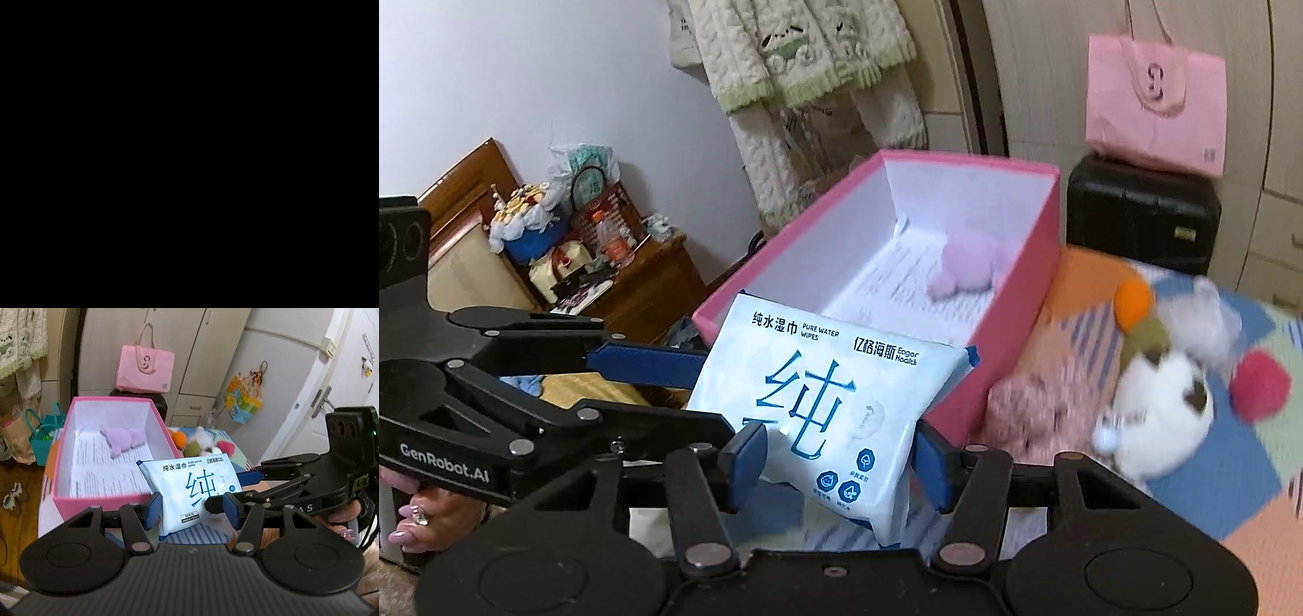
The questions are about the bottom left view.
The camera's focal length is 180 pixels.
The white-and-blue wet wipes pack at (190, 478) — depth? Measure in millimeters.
It's roughly 190 mm from the lens.
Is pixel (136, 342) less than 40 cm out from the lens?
No
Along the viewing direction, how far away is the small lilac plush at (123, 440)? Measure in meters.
Estimated at 0.404 m.
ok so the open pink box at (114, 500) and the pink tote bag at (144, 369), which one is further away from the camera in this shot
The pink tote bag is deeper.
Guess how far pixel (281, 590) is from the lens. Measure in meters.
The camera is 0.035 m from pixel (281, 590).
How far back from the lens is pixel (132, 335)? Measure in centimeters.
Somewhere near 80.8 cm.
